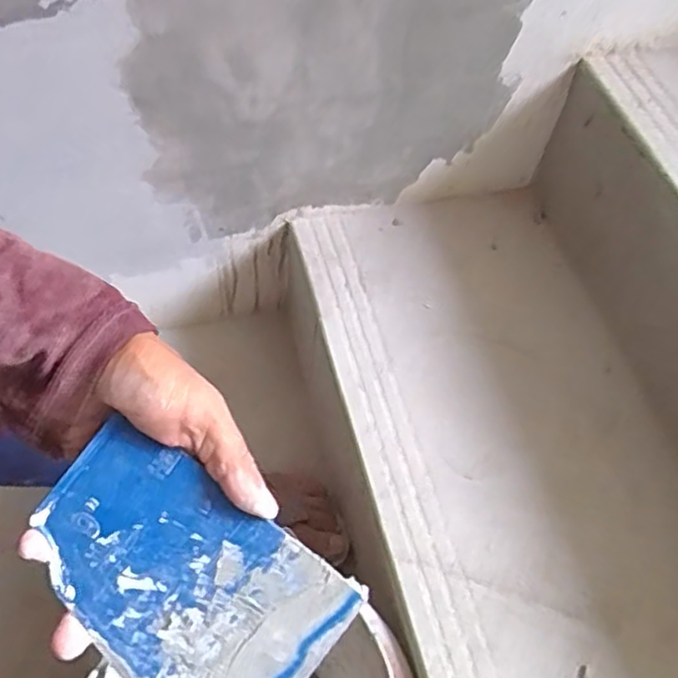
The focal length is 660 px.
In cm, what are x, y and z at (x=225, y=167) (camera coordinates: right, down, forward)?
(-11.1, -16.8, 64.1)

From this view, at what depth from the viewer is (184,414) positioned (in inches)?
11.79

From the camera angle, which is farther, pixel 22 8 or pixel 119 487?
pixel 22 8

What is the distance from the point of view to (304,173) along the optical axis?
679 mm

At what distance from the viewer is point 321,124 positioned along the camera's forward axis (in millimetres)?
630

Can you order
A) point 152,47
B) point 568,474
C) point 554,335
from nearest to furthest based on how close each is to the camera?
point 152,47
point 568,474
point 554,335

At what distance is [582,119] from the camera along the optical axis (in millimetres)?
653

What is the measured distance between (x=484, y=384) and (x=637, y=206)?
210mm

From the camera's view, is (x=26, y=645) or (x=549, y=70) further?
(x=26, y=645)

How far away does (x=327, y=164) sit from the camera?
0.679 meters

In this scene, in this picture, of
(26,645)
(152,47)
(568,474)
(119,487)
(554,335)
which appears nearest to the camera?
(119,487)

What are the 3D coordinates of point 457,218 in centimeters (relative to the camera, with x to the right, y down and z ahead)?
(13.3, -13.6, 75.6)

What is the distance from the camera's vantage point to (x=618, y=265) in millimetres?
657

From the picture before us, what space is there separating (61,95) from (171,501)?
37.8 cm

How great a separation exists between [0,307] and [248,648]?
19.8cm

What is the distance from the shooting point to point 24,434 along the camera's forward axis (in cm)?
33.0

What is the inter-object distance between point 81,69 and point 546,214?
19.94 inches

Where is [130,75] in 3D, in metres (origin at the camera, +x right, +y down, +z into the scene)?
(-0.171, -0.216, 0.529)

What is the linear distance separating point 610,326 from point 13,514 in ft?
2.449

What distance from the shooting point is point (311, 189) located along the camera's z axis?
703 millimetres

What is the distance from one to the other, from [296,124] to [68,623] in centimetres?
47.1

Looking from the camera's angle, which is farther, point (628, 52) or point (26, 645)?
point (26, 645)

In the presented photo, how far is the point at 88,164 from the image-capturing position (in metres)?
0.589
